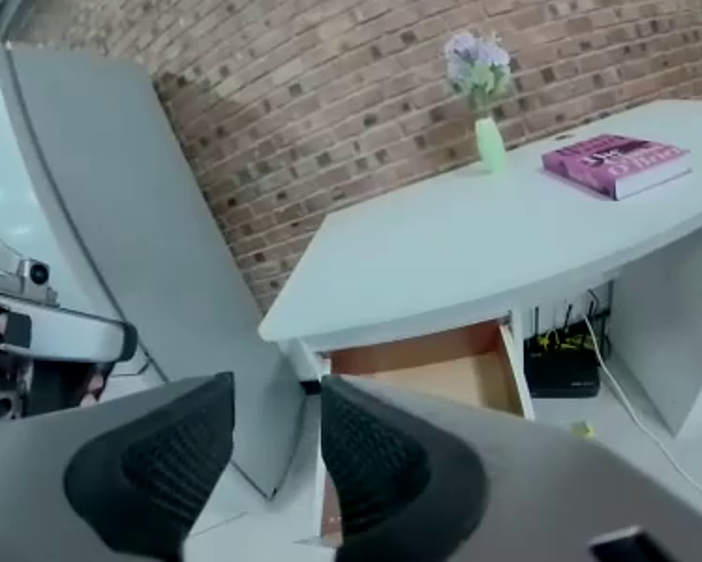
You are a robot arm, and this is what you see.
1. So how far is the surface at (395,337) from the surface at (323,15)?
Roughly 91 cm.
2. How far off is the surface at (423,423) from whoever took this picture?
Close to 8 cm.
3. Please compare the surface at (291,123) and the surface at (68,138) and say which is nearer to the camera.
The surface at (68,138) sits closer.
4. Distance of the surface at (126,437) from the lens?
Somewhere near 5 cm.
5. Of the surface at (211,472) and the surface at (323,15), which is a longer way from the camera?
The surface at (323,15), by depth.
